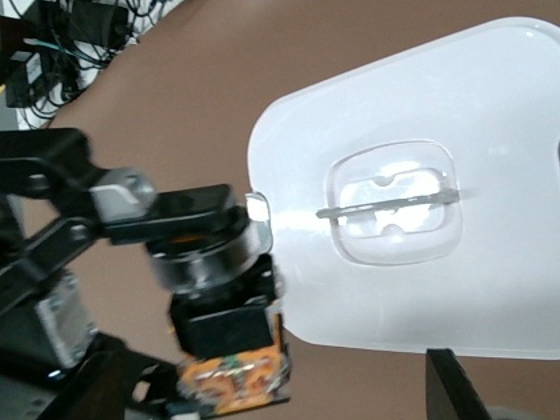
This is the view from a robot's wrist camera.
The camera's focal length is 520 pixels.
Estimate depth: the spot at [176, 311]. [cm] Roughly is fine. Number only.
24
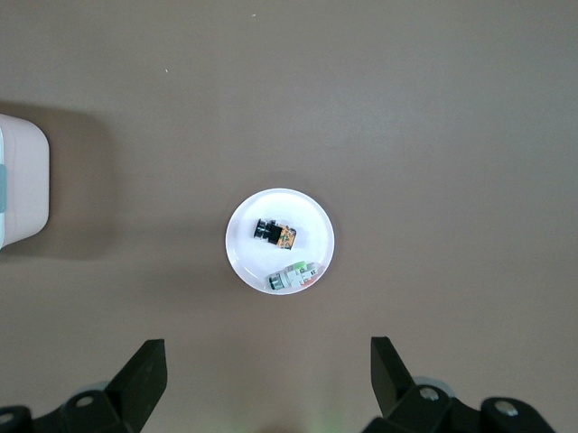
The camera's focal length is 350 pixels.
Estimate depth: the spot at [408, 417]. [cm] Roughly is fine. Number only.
9
